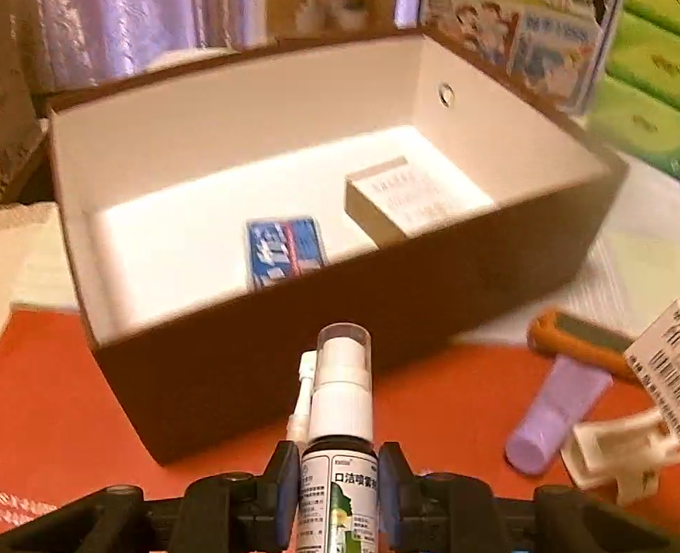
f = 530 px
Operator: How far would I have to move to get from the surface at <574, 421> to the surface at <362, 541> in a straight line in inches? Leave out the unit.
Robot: 8.9
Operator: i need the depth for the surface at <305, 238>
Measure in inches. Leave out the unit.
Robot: 14.4
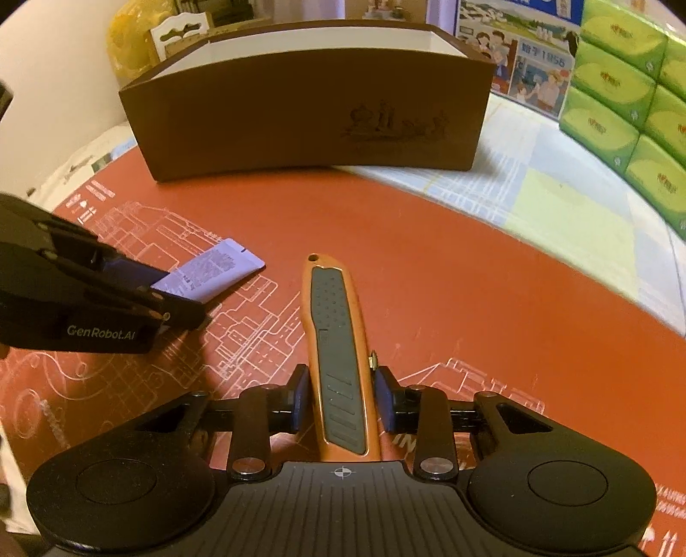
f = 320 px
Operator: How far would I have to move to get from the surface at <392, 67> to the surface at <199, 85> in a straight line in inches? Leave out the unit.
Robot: 6.3
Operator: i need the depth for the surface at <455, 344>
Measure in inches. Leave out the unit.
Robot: 7.2
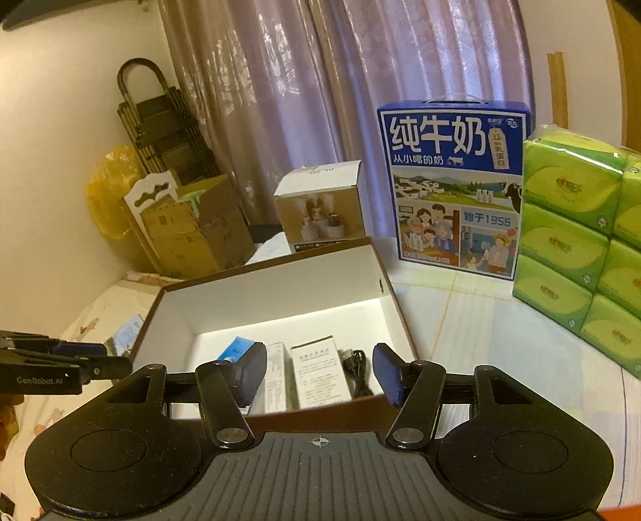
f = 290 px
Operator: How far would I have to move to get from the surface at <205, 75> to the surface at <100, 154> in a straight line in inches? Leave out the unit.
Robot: 30.1
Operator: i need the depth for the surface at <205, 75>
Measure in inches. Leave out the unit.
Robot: 55.0
